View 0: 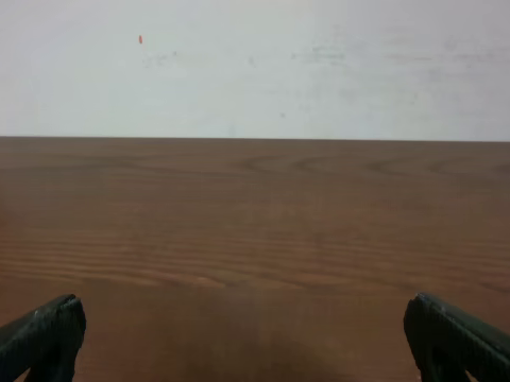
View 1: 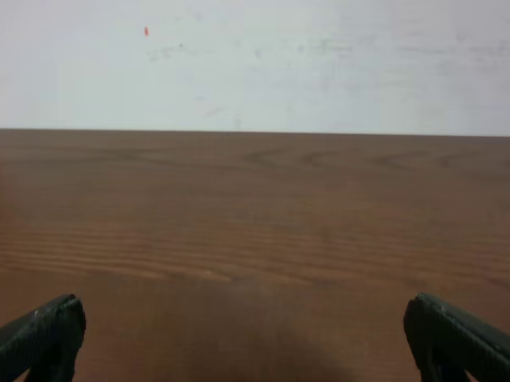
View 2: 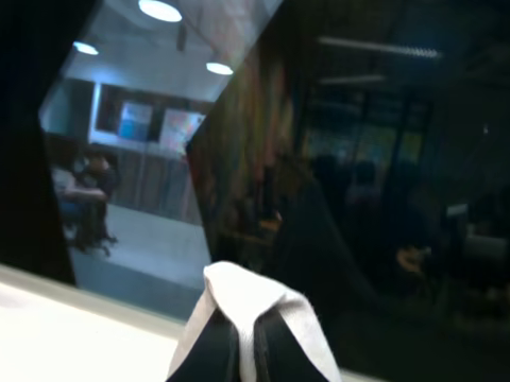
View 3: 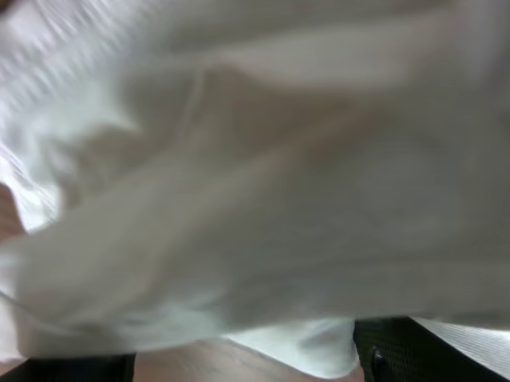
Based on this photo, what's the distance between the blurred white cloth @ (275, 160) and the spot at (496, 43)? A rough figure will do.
50 millimeters.
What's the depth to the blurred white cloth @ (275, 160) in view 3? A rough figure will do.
83 millimeters.
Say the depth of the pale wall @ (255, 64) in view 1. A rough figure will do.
552 millimeters.
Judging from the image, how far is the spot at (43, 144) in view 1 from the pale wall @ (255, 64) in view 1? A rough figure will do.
377 millimeters.
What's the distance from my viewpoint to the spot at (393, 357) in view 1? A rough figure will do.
259 millimeters.
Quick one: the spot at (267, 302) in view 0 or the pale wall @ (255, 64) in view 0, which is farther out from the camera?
The pale wall @ (255, 64) in view 0.
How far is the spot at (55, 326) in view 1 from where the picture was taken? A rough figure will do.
80 millimeters.
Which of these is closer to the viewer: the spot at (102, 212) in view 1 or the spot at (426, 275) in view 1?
The spot at (426, 275) in view 1.
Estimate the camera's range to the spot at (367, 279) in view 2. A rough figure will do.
376 millimeters.
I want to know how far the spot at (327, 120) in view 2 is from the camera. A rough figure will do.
370 millimeters.
